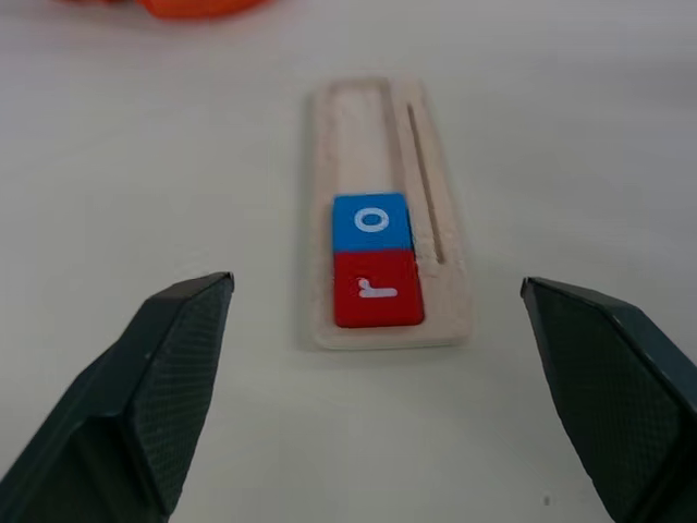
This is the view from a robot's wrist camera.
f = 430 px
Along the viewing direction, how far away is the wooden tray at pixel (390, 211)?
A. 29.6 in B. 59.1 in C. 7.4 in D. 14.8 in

C

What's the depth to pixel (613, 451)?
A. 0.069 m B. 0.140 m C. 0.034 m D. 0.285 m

A

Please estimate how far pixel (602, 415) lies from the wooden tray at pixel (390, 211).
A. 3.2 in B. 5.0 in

B

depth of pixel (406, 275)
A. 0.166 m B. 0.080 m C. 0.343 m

A

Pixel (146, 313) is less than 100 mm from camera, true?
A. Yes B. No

A

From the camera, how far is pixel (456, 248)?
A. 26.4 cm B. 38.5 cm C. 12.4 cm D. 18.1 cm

D

